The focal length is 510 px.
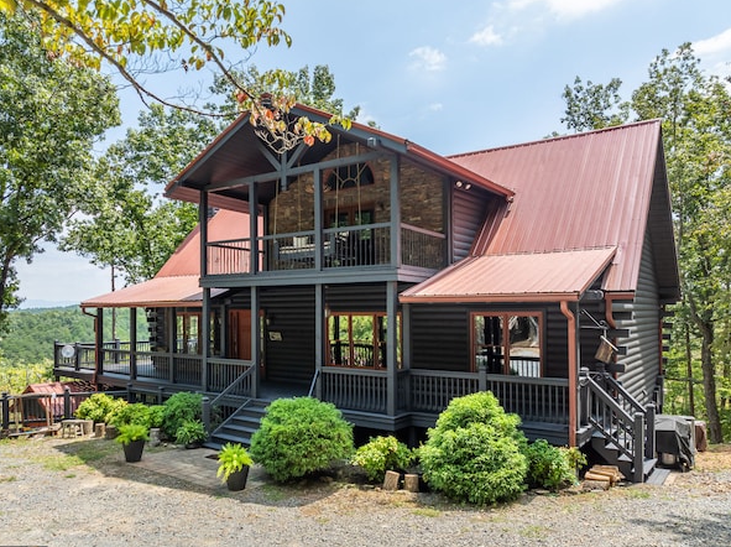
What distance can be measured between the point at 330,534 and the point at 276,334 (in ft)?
32.1

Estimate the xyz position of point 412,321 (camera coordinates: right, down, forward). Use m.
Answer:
(1.20, 1.22, 13.19)

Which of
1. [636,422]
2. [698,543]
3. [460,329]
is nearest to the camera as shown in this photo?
[698,543]

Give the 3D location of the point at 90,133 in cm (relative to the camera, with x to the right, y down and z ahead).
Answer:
(-1249, -639, 2313)

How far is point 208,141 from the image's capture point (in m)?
30.6

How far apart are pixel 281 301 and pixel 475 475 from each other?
31.8 feet

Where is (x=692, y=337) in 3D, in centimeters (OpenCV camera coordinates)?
(1770, 345, 2815)

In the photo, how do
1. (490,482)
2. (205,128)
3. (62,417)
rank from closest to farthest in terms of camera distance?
(490,482)
(62,417)
(205,128)

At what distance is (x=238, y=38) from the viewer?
17.5 ft

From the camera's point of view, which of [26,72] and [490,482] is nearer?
[490,482]

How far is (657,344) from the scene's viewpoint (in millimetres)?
16005

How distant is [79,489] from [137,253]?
22.3 metres

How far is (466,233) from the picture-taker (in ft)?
44.0

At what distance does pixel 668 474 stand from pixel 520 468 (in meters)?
3.90

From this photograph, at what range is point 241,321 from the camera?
57.3 ft

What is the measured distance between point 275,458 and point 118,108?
21.7m

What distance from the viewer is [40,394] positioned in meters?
14.7

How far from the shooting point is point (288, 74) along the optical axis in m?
5.85

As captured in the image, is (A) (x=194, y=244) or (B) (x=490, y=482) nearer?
(B) (x=490, y=482)

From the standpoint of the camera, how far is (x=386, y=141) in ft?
35.1

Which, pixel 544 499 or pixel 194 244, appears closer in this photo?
pixel 544 499

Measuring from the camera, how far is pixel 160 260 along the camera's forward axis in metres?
29.7

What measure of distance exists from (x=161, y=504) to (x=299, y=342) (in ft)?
25.7
